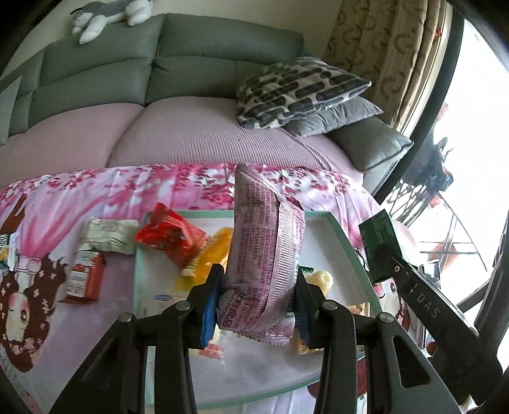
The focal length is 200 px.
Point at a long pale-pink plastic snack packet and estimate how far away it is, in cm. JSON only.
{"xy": [255, 305], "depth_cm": 8.7}
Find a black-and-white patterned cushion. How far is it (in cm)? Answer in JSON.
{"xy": [278, 94], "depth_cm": 48.0}
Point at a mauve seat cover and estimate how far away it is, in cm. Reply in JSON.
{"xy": [181, 130], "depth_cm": 45.3}
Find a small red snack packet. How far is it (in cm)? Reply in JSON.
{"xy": [167, 231], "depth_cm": 20.1}
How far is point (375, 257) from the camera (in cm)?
16.3
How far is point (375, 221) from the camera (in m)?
0.186
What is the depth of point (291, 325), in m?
0.100
